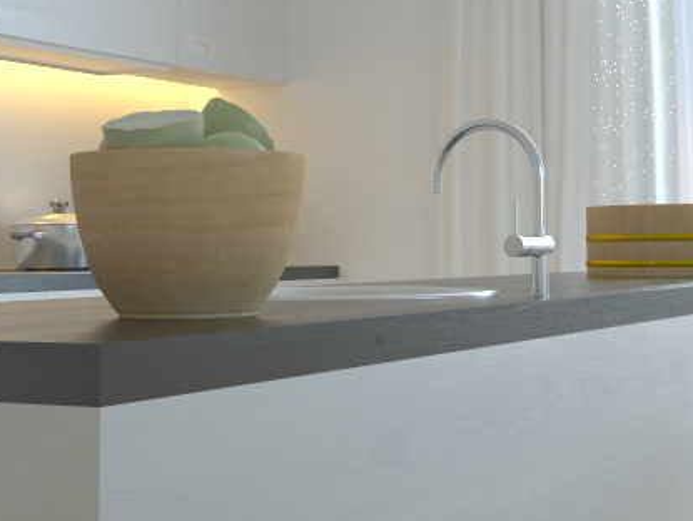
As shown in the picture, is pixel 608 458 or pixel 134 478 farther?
pixel 608 458

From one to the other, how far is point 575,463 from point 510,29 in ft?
9.60

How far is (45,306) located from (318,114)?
332cm

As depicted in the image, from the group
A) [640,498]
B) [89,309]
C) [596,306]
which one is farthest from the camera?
[640,498]

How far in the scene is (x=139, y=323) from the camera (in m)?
1.21

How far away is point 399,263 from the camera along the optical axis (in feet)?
15.4

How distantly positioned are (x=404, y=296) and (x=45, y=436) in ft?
2.54

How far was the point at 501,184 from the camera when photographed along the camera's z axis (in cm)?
443

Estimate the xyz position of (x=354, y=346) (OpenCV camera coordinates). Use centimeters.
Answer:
(1, 7, 124)

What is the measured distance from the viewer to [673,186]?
4.23 m

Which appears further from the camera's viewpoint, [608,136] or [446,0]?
[446,0]

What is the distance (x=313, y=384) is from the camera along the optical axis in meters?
1.18

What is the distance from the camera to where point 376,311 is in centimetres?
138

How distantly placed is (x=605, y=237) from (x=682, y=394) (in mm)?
862

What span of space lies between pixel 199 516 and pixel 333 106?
3.84m

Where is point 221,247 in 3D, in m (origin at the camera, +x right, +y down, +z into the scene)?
(-0.10, -0.01, 1.23)

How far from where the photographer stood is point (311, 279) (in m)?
4.67

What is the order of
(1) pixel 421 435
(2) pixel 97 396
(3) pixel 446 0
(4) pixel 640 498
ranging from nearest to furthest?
(2) pixel 97 396 → (1) pixel 421 435 → (4) pixel 640 498 → (3) pixel 446 0

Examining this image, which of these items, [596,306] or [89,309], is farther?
[596,306]

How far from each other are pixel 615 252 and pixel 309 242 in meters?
2.12

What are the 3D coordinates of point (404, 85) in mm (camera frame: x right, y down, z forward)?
(186, -557, 4693)

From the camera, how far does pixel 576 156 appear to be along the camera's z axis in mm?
4299

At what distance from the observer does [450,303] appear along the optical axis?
1563 mm
